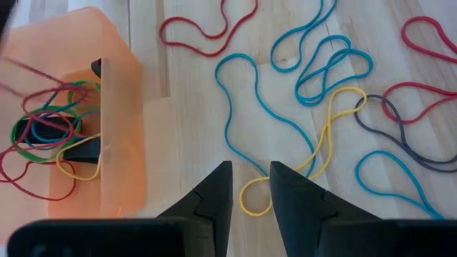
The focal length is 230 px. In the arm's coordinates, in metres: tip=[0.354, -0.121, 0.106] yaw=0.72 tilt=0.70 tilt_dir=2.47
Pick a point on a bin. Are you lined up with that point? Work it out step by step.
Bin: pixel (113, 143)
Spot straight below the gripper: (259, 189)
Gap right in the image ≈ -0.108 m
Gap up in the image ≈ 0.031 m
Image right, in the arm's axes = (cos(yaw), sin(yaw)) = (cos(0.72), sin(0.72)) = (0.752, 0.659)
Image up, in the arm's axes = (-sin(yaw), cos(yaw)) = (-0.659, 0.752)
Move = gap right · image right + gap up · image up = -0.108 · (0.752, 0.659) + 0.031 · (-0.659, 0.752) = (-0.102, -0.048) m
New position = tip + move = (0.354, -0.121) + (-0.102, -0.048) = (0.252, -0.169) m
Distance to move = √((-0.102)² + (-0.048)²) = 0.113 m
Lined up (within 0.02 m)? 0.113 ≥ 0.02, so no
